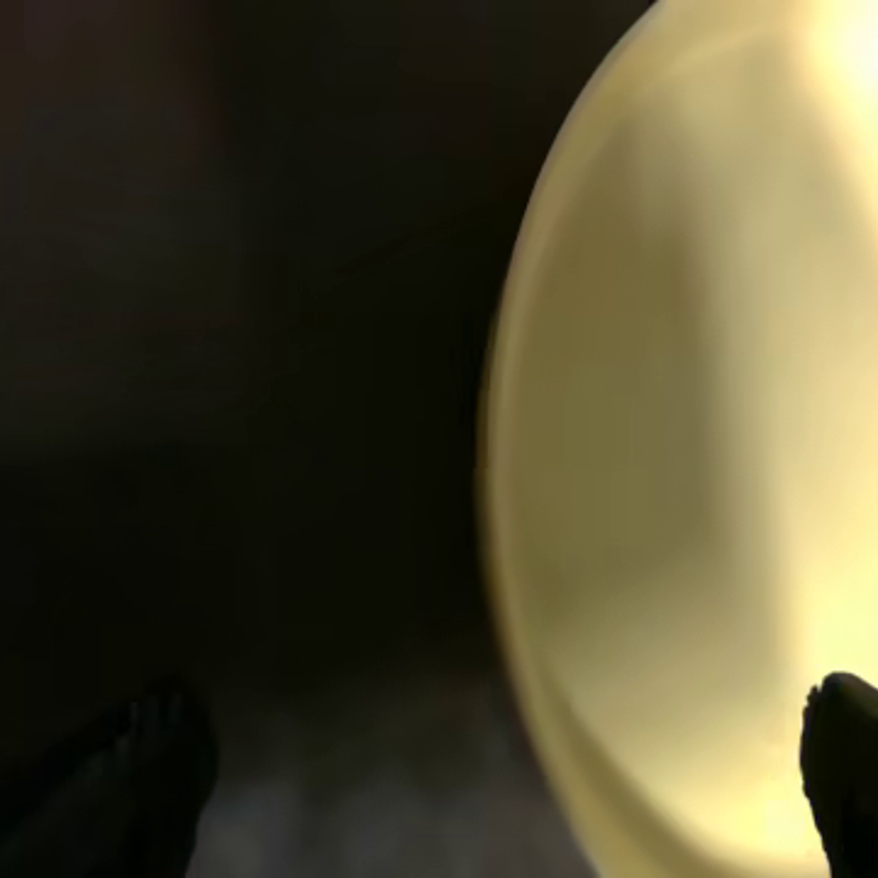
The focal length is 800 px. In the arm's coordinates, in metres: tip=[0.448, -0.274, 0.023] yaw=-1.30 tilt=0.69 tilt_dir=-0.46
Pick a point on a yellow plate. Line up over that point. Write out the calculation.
Yellow plate: at (842, 442)
Spot straight below the gripper: (405, 670)
Gap right in the picture ≈ 0.093 m
Gap up in the picture ≈ 0.036 m
Picture right, in the arm's axes = (cos(yaw), sin(yaw)) = (cos(-1.30), sin(-1.30)) = (0.267, -0.964)
Picture up, in the arm's axes = (-sin(yaw), cos(yaw)) = (0.964, 0.267)
Move = gap right × picture right + gap up × picture up = 0.093 × (0.267, -0.964) + 0.036 × (0.964, 0.267) = (0.060, -0.080) m
New position = tip + move = (0.448, -0.274) + (0.060, -0.080) = (0.508, -0.354) m
Distance to move = √(0.060² + (-0.080)²) = 0.100 m
Lined up already (within 0.02 m)? 0.100 ≥ 0.02, so no
